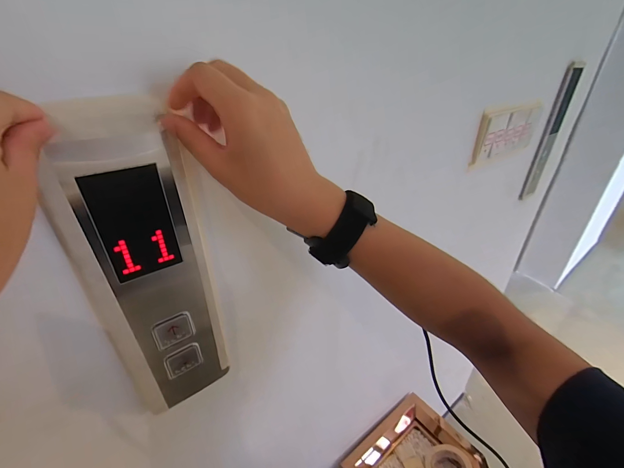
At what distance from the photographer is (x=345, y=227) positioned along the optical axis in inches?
8.17

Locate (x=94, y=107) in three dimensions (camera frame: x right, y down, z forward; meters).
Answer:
(-0.138, -0.080, 0.185)

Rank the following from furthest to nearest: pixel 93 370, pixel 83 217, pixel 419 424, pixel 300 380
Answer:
pixel 419 424 > pixel 300 380 > pixel 93 370 > pixel 83 217

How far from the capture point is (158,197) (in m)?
0.227

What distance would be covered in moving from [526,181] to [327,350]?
2.407ft

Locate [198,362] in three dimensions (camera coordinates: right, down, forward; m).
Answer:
(-0.123, 0.139, 0.315)

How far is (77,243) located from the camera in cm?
20.7

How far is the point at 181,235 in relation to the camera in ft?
0.821

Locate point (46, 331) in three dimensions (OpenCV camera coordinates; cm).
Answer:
(-20.3, 7.5, 22.3)

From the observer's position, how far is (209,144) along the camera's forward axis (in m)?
0.194

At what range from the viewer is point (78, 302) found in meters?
0.232

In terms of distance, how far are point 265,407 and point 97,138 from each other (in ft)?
1.493

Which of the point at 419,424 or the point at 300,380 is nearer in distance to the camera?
the point at 300,380

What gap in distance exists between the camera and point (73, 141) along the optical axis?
18.3cm

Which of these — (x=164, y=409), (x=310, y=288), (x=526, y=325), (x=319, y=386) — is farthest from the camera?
(x=319, y=386)

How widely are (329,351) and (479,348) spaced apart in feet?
1.094

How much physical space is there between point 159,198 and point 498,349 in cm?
29.0

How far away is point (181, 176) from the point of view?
232 millimetres

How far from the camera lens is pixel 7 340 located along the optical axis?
20.3cm

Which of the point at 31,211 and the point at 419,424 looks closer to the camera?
the point at 31,211

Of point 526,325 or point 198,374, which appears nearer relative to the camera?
point 526,325

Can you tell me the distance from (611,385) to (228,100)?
1.049 ft
